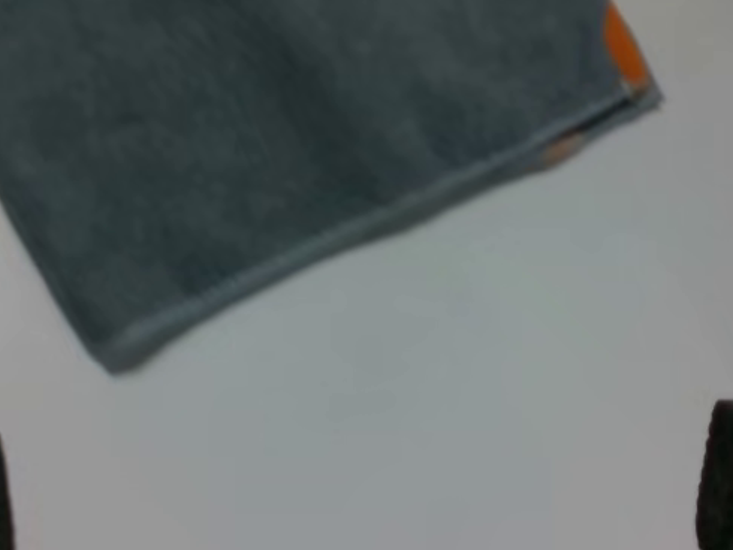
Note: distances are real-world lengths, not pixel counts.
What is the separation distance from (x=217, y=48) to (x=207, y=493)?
7.36 inches

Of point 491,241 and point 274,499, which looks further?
point 491,241

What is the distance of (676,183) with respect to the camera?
19.52 inches

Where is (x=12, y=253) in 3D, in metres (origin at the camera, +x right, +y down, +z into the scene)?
(-0.136, -0.008, 0.347)

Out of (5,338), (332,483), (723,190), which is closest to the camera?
(5,338)

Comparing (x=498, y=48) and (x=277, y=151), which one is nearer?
(x=277, y=151)

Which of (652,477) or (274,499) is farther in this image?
(652,477)

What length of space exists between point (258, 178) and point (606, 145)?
7.75 inches

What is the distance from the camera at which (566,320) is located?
1.478 ft

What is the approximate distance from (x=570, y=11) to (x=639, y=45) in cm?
4.9

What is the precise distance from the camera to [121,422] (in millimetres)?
354

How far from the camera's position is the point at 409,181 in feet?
1.36

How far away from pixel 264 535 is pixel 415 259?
139mm

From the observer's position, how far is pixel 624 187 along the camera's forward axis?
0.48m

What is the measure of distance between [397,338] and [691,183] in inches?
7.91

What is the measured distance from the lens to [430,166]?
16.55 inches

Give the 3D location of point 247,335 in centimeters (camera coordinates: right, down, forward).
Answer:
(-5.0, 2.5, 38.1)

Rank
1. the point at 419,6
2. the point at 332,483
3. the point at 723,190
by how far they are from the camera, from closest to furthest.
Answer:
the point at 332,483, the point at 419,6, the point at 723,190

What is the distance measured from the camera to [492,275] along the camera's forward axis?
1.436 ft

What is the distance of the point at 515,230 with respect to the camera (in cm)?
44.8

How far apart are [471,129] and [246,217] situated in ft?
0.40

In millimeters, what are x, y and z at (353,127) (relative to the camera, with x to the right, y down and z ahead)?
(-6, -66, 408)

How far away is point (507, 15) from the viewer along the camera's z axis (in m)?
0.46
